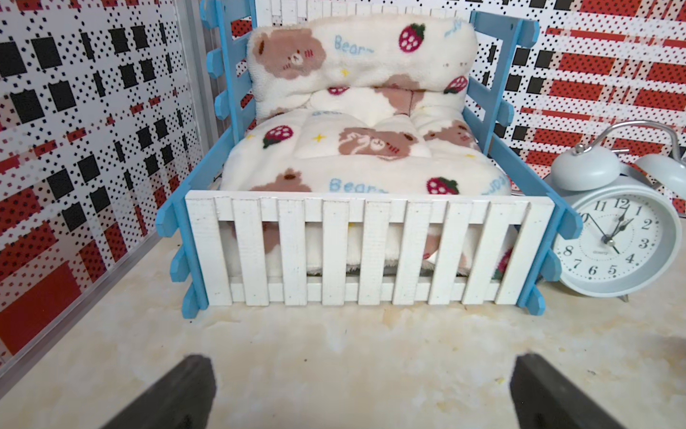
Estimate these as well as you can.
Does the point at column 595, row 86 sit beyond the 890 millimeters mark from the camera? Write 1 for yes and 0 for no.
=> 0
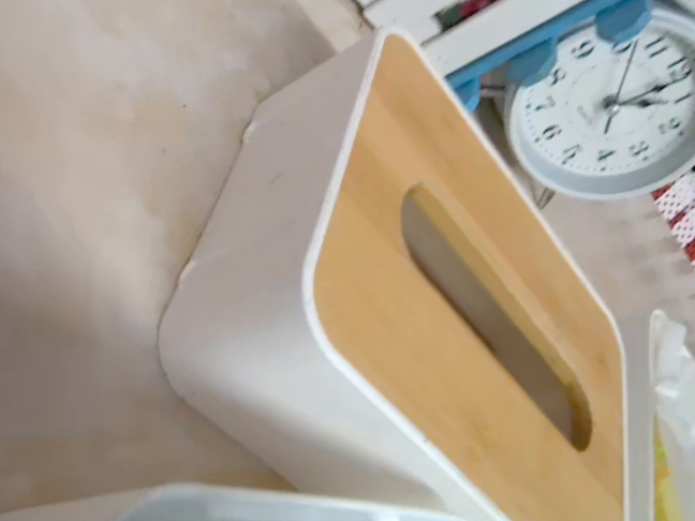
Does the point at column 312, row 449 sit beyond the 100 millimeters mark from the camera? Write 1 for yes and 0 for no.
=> 1
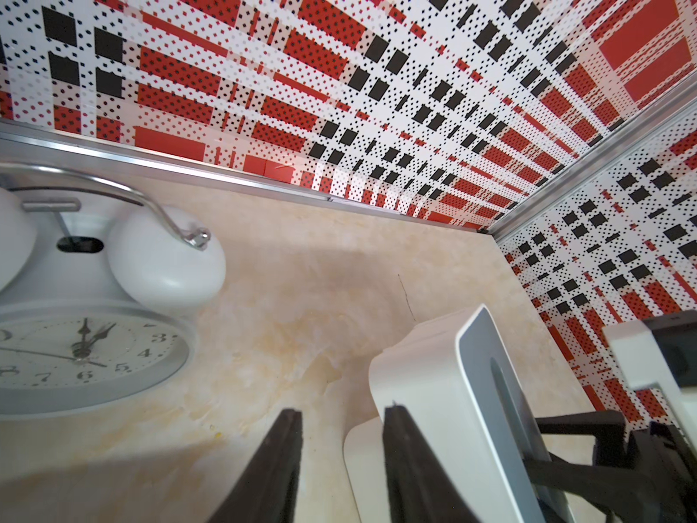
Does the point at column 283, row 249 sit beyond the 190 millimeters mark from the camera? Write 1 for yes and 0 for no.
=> 1
